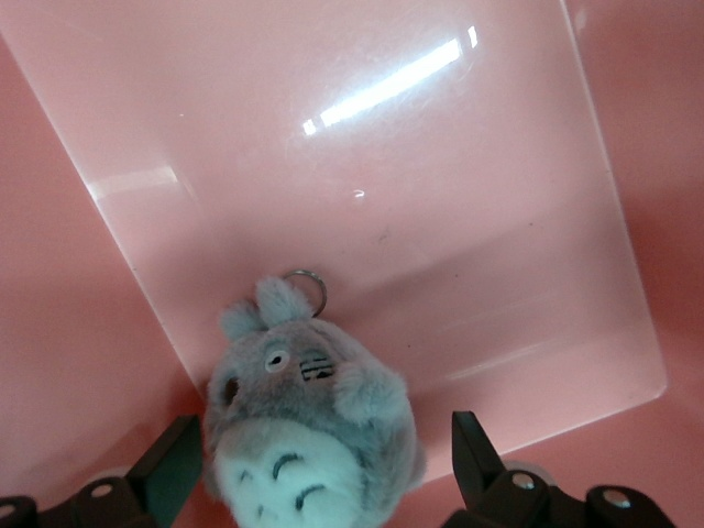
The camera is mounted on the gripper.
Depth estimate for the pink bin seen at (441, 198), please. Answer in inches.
7.5in
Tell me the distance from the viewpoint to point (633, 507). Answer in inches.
3.6in
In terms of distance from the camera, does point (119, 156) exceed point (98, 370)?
yes
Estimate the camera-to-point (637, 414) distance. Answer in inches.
8.3in
